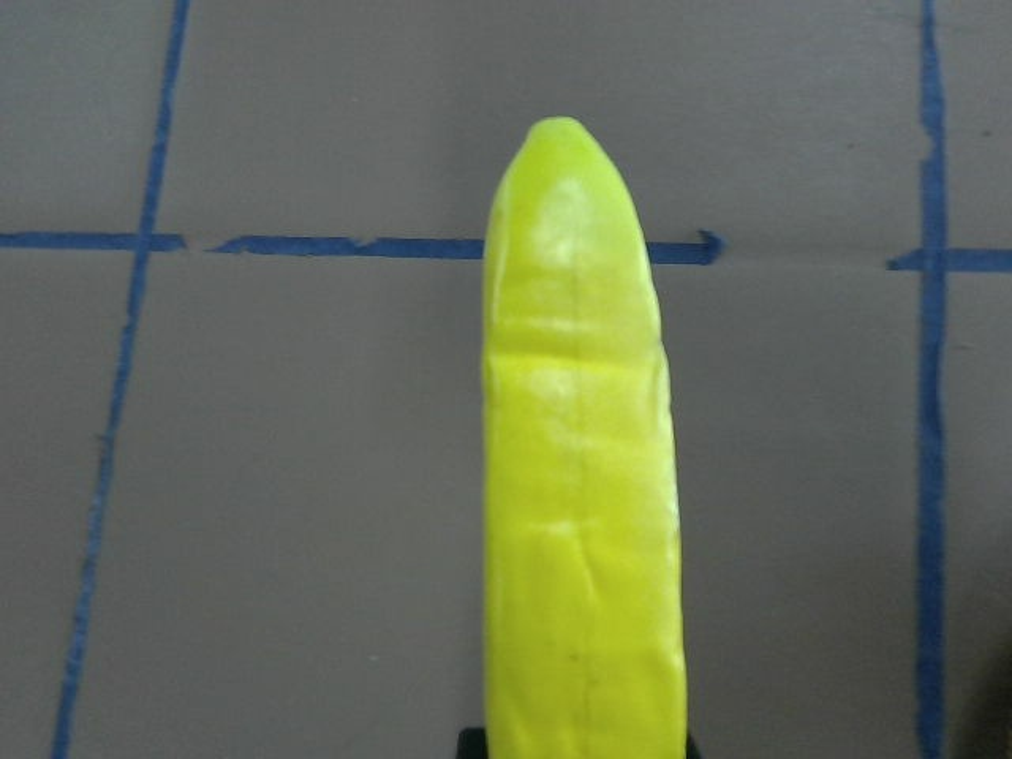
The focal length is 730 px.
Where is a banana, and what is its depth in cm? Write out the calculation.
Location: (585, 660)
Edge pixels: (486, 438), (673, 437)
Span in pixels = √((673 − 486)² + (438 − 437)²) = 187 px
Physical span ≈ 3.0 cm
Depth = focal length × physical span / span in pixels = 730 × 3.0 / 187 = 11.7 cm
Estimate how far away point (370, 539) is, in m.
0.352
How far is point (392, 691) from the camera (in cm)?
33.8
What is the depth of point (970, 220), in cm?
31.2
